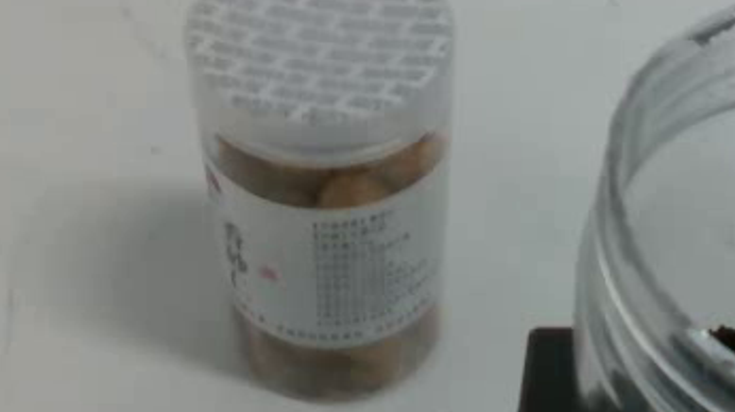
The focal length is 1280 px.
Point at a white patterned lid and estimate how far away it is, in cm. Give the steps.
Pixel: (321, 47)
Endpoints: (187, 53), (451, 53)
Size in the image = 451 − 187 = 264 px
Real size ≈ 6.1 cm
Distance = focal length × real size ÷ size in the image = 1280 × 6.1 ÷ 264 = 29.6 cm
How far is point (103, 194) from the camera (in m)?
0.424
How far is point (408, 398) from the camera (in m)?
0.387
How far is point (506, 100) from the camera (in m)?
0.471
